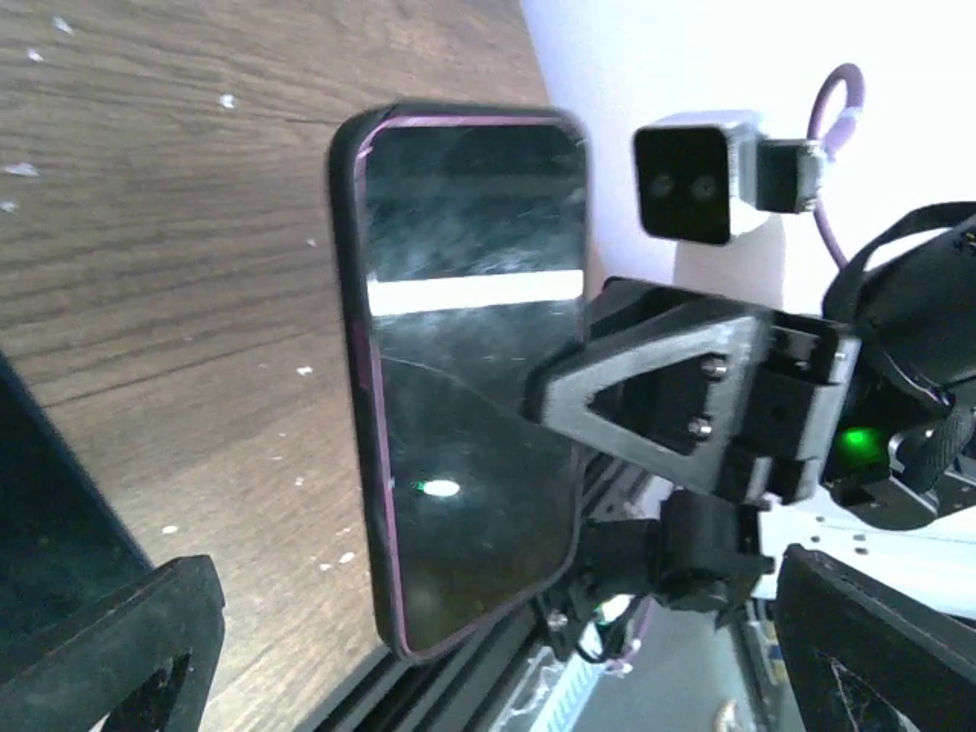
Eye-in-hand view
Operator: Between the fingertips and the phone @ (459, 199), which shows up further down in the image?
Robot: the fingertips
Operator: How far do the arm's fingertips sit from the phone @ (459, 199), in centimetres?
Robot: 9 centimetres
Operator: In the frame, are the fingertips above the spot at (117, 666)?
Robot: yes
